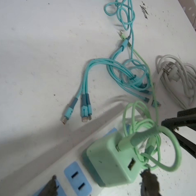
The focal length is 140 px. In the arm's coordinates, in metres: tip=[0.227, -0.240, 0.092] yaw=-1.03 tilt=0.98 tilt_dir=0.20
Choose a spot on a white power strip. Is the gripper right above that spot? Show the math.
White power strip: at (77, 181)
Where the gripper would land: (72, 183)
Gap right in the picture ≈ 0.005 m
Gap up in the picture ≈ 0.001 m
Picture right, in the arm's axes = (cos(yaw), sin(yaw)) = (cos(-1.03), sin(-1.03)) = (0.515, -0.857)
Picture up, in the arm's axes = (-sin(yaw), cos(yaw)) = (0.857, 0.515)
Move = gap right · picture right + gap up · picture up = 0.005 · (0.515, -0.857) + 0.001 · (0.857, 0.515) = (0.003, -0.004) m
New position = tip + move = (0.227, -0.240) + (0.003, -0.004) = (0.230, -0.244) m
Length of the move = √(0.003² + (-0.004)²) = 0.005 m
Lined up (within 0.02 m)? 0.005 < 0.02, so yes
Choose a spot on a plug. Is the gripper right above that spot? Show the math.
Plug: at (111, 163)
Where the gripper would land: (72, 183)
Gap right in the picture ≈ 0.025 m
Gap up in the picture ≈ 0.016 m
Picture right, in the arm's axes = (cos(yaw), sin(yaw)) = (cos(-1.03), sin(-1.03)) = (0.515, -0.857)
Picture up, in the arm's axes = (-sin(yaw), cos(yaw)) = (0.857, 0.515)
Move = gap right · picture right + gap up · picture up = 0.025 · (0.515, -0.857) + 0.016 · (0.857, 0.515) = (0.027, -0.013) m
New position = tip + move = (0.227, -0.240) + (0.027, -0.013) = (0.254, -0.253) m
Length of the move = √(0.027² + (-0.013)²) = 0.030 m
Lined up (within 0.02 m)? 0.030 ≥ 0.02, so no
